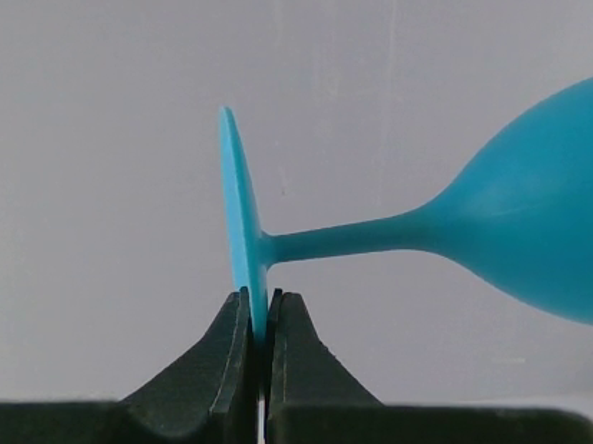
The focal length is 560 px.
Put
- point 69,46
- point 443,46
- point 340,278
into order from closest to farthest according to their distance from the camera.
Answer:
point 69,46
point 443,46
point 340,278

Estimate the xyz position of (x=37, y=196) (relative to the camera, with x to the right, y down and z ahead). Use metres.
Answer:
(-0.185, -0.018, 0.400)

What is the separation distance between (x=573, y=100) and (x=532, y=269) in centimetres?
4.7

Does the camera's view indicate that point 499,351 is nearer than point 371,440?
No

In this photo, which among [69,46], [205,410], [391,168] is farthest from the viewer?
[391,168]

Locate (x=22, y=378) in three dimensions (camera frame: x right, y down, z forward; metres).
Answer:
(-0.223, 0.128, 0.450)

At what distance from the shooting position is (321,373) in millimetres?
90

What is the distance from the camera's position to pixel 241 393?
0.09 m

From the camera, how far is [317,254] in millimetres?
146

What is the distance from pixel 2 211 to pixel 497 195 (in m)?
0.37

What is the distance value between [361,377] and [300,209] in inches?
6.62

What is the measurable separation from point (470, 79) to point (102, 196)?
0.909 ft

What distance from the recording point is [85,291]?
43.0 centimetres

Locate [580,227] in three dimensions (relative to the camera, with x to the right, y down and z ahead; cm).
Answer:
(7.0, 0.1, 13.8)

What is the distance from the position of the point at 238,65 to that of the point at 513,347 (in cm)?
33.8

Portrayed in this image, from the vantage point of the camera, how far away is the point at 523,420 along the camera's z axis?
33 millimetres

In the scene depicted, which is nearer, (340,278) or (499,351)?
(340,278)

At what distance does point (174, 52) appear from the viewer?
0.38 m

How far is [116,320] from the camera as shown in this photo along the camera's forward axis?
442 millimetres

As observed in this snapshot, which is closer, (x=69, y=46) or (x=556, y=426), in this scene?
(x=556, y=426)

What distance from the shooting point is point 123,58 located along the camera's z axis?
0.37m

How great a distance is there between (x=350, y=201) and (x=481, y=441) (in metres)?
0.40

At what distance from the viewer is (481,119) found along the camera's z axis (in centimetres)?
41.4
